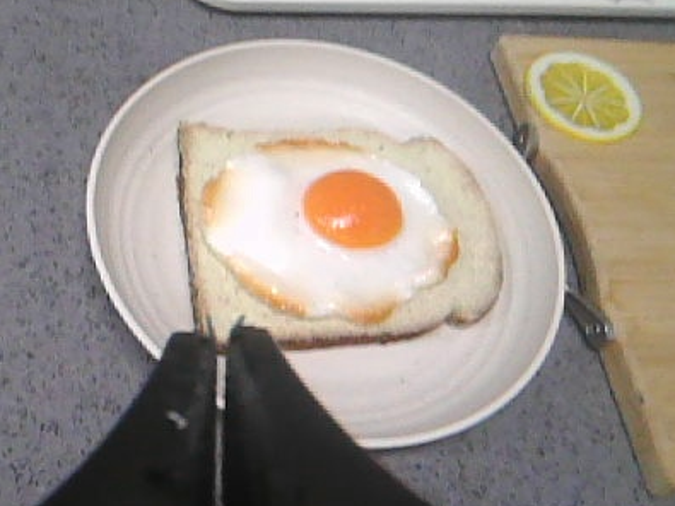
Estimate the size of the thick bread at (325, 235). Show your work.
Physical size ≈ 13.4 cm
Edges: (185, 235), (496, 235)
Size in the image = 496 - 185 = 311 px
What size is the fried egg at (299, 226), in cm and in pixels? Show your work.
Physical size ≈ 10.6 cm
Edges: (204, 216), (457, 244)
Size in the image = √((457 - 204)² + (244 - 216)²) = 255 px
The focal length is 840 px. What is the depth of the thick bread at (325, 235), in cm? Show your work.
Depth = focal length · physical size / size in the image = 840 · 13.4 / 311 = 36.2 cm
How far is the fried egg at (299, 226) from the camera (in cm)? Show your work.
Depth = focal length · physical size / size in the image = 840 · 10.6 / 255 = 34.9 cm
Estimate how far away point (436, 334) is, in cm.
34.3
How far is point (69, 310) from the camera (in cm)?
32.9
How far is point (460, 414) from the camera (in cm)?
30.7
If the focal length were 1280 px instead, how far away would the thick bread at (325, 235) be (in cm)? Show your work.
Depth = focal length · physical size / size in the image = 1280 · 13.4 / 311 = 55.2 cm
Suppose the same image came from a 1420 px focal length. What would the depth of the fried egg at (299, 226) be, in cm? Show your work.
Depth = focal length · physical size / size in the image = 1420 · 10.6 / 255 = 59.0 cm
